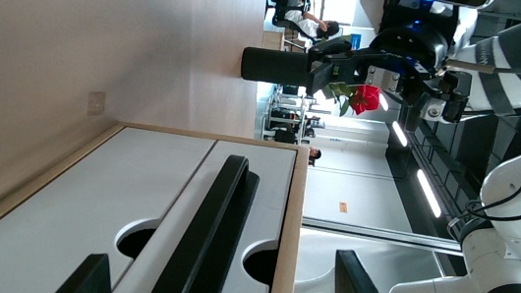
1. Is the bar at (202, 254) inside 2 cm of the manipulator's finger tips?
No.
